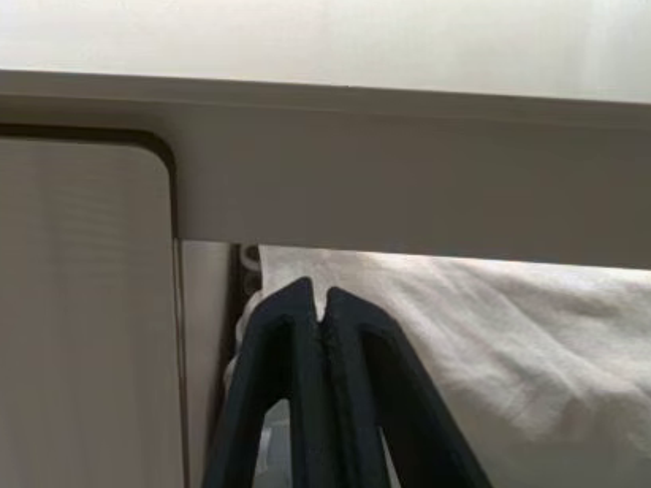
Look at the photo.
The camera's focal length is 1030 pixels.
Query: From this vantage point, how far off is the spot at pixel (493, 384)? Use cm. Leave out the unit.
Result: 84.5
Query: Which of the spot at pixel (437, 99) and the spot at pixel (76, 336) is at the greater distance from the camera?
Result: spot at pixel (76, 336)
Query: The spot at pixel (257, 217) is how far from the camera? Use cm. Leave out the unit.
Result: 58.5
Query: What's the straight distance from the spot at pixel (437, 99) over to the spot at pixel (76, 336)? Use cm. Leave out the unit.
Result: 26.2
Query: Taking depth into account, what's the distance between the spot at pixel (257, 217) and the spot at pixel (428, 214)? Use cm. Leave out the unit.
Result: 9.4
Query: Please identify which of the spot at pixel (428, 214) and the spot at pixel (648, 392) is nearest the camera.
Result: spot at pixel (428, 214)
